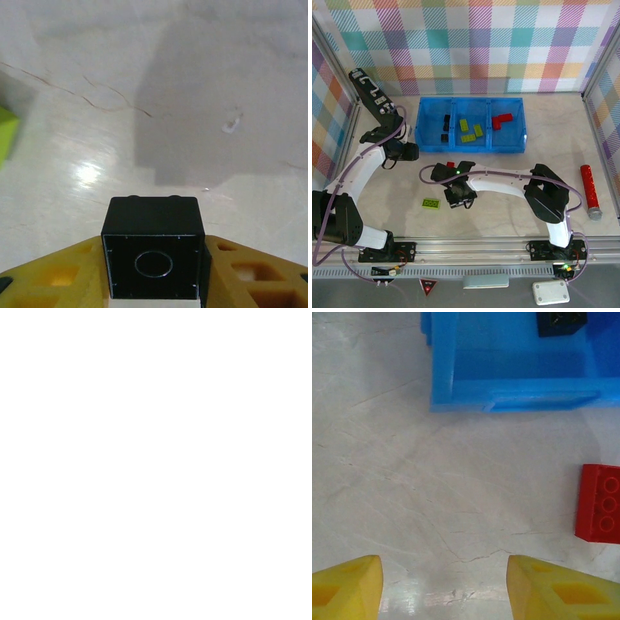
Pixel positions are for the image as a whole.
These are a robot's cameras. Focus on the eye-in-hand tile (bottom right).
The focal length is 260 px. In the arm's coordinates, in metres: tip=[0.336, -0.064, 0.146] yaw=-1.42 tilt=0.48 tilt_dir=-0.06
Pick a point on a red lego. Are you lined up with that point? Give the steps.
Red lego: pixel (605, 502)
Spot straight below the gripper: (427, 515)
Gap right in the picture ≈ 0.145 m
Gap up in the picture ≈ 0.009 m
Picture right, in the arm's axes = (cos(yaw), sin(yaw)) = (cos(-1.42), sin(-1.42)) = (0.150, -0.989)
Picture up, in the arm's axes = (-sin(yaw), cos(yaw)) = (0.989, 0.150)
Move = gap right × picture right + gap up × picture up = 0.145 × (0.150, -0.989) + 0.009 × (0.989, 0.150) = (0.031, -0.142) m
Goal = tip + move = (0.336, -0.064) + (0.031, -0.142) = (0.367, -0.206) m
Distance to move = √(0.031² + (-0.142)²) = 0.145 m
Lined up (within 0.02 m)? 0.145 ≥ 0.02, so no
